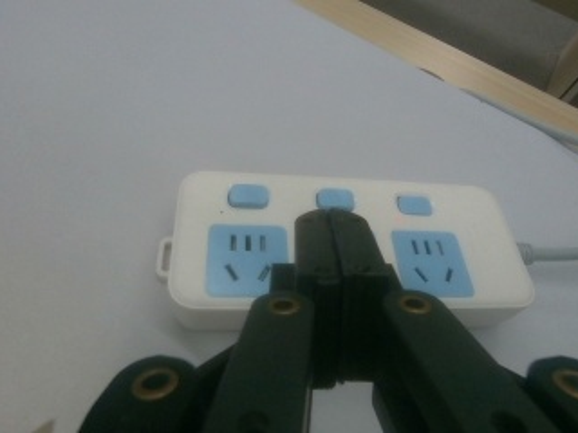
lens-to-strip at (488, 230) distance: 20 cm
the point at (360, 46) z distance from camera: 33 cm
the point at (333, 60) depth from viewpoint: 31 cm
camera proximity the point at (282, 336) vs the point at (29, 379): the point at (282, 336)
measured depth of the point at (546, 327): 21 cm
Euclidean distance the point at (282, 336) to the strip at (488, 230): 17 cm
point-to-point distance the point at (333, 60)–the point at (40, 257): 24 cm
